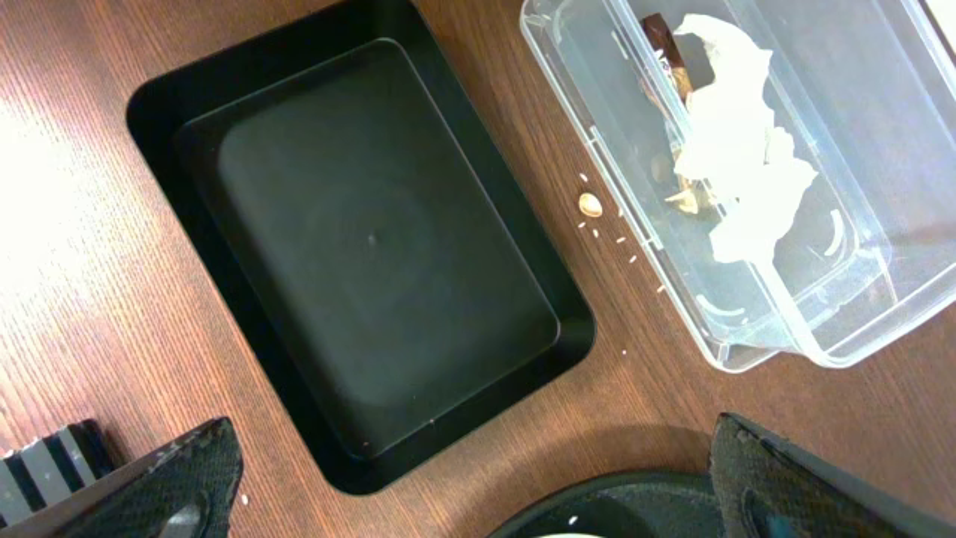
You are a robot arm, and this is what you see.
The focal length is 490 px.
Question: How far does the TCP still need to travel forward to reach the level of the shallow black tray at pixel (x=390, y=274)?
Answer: Roughly 22.3 cm ahead of the tips.

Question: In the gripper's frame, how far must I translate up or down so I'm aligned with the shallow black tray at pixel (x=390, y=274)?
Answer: Move 7.5 cm down.

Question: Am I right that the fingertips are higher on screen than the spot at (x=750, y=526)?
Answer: Yes.

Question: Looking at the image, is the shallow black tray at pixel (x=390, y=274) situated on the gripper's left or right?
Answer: Left!

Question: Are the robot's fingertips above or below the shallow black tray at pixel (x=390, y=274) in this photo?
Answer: The robot's fingertips appear below the shallow black tray at pixel (x=390, y=274) in the photo.

